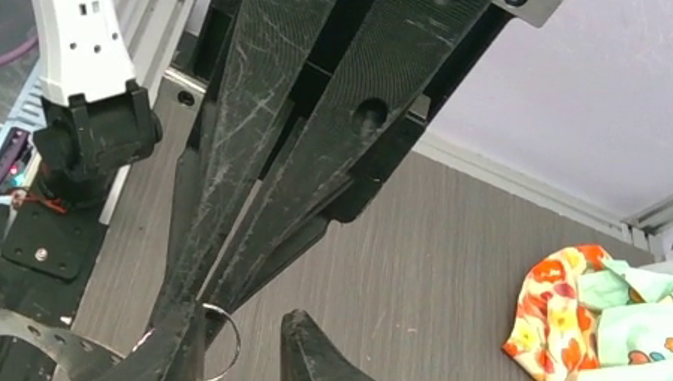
Q1. How far does the spot at (349, 123) lie from the point of view of this shot in centimeters?
A1. 15.5 centimeters

Q2. Range to the spot at (36, 115) in centimeters?
A2. 61.8 centimeters

Q3. Depth check: which is nearer the camera, the spot at (295, 9) or the spot at (68, 33)?
A3. the spot at (295, 9)

Q4. distance from the spot at (36, 115) to the spot at (295, 9) in centimeters?
A4. 55.3 centimeters

Q5. Which is farther away in this picture, the spot at (198, 85) or the spot at (591, 54)?
A5. the spot at (591, 54)

Q6. Quick one: depth of the spot at (6, 156) in centimeters?
A6. 58.1 centimeters

Q7. From the spot at (349, 123), how far is the spot at (198, 85) in centimeters?
A7. 6.9 centimeters

